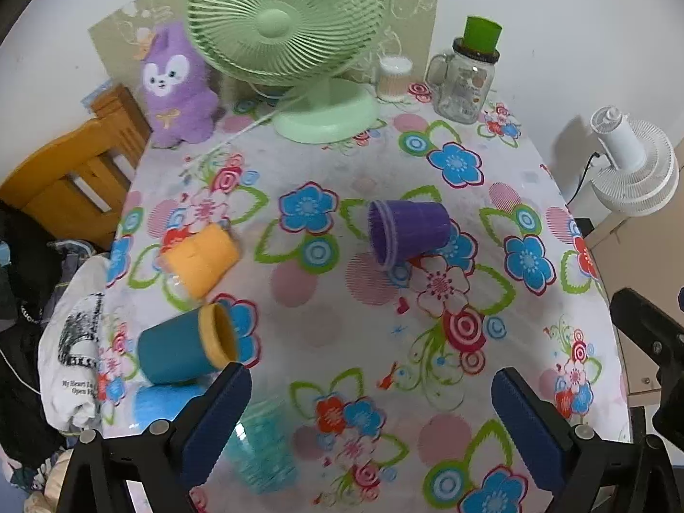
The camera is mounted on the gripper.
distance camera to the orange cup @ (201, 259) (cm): 26.6
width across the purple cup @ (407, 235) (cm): 5.8
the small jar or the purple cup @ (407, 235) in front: purple cup
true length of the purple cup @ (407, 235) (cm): 8.8
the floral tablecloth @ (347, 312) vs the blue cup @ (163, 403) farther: floral tablecloth
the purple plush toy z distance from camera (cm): 30.1
